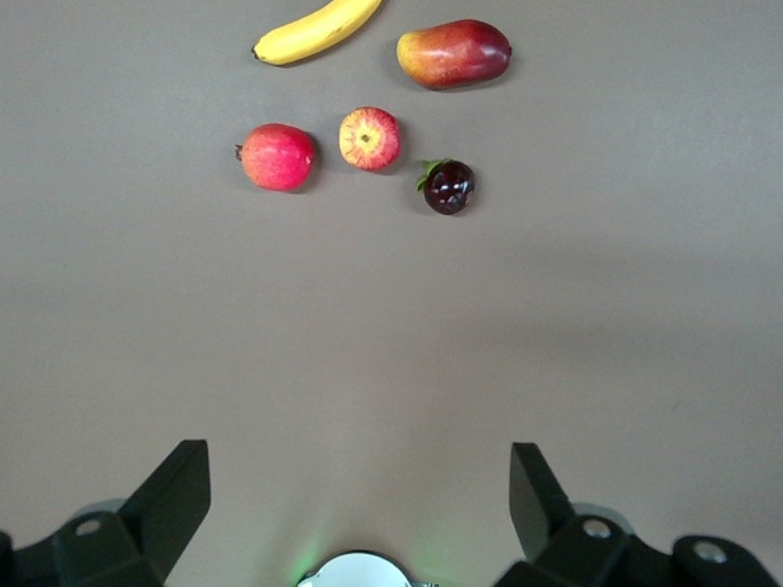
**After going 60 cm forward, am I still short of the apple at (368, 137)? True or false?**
False

